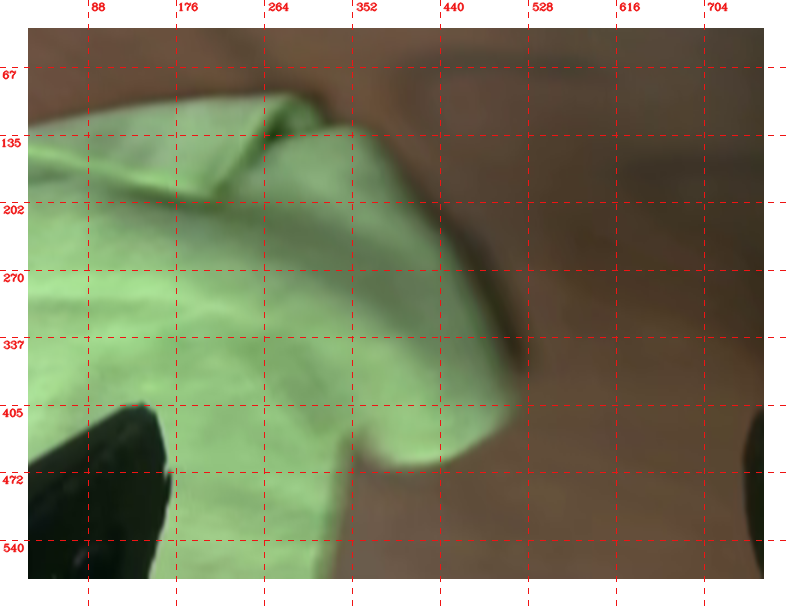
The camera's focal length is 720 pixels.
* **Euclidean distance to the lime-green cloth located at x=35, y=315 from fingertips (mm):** 233
